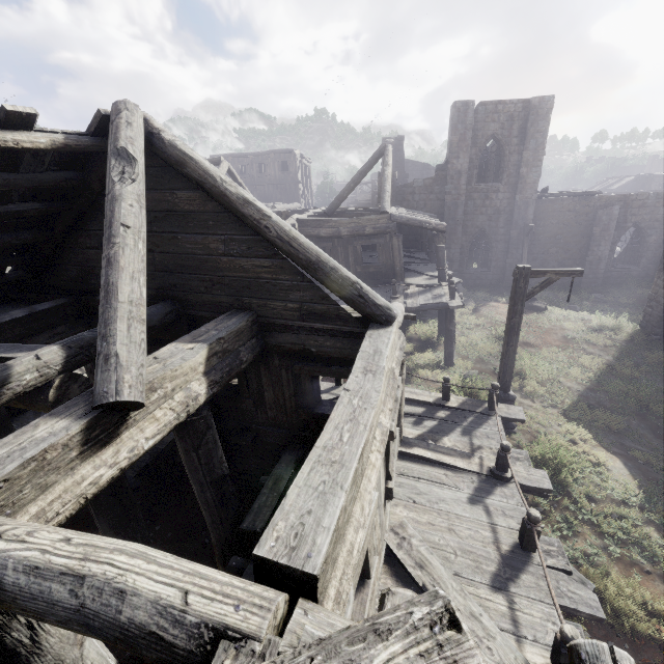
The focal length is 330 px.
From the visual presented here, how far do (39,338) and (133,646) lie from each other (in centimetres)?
653

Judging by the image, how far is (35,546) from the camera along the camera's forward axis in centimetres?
185

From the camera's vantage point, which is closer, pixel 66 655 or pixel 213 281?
pixel 66 655

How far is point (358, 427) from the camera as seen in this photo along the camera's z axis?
306 cm

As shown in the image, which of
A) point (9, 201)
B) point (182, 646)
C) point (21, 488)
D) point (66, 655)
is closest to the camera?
point (182, 646)

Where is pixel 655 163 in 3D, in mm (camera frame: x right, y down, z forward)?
(69357, -36182, 71250)

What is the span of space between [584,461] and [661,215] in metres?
23.4

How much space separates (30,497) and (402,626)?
10.0 feet

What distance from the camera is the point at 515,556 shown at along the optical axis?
5.00 m

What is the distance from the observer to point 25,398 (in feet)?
14.3

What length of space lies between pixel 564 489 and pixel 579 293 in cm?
2065

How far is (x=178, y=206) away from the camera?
570cm

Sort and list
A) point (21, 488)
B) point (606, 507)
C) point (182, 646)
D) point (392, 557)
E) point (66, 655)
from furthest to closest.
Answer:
1. point (606, 507)
2. point (392, 557)
3. point (66, 655)
4. point (21, 488)
5. point (182, 646)

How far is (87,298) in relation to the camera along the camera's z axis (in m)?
6.80

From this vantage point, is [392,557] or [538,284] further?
[538,284]

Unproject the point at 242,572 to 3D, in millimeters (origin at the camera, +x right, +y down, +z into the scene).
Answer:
(-1324, 3544, 4898)

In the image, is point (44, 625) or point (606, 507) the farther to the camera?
point (606, 507)

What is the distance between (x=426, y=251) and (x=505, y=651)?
67.7ft

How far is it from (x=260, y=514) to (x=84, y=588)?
4.25 meters

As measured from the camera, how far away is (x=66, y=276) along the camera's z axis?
23.0 feet

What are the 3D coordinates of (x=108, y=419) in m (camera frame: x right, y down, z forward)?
(-2.19, 0.86, 3.25)

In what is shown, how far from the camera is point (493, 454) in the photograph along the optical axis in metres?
7.18

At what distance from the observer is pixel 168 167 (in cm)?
550
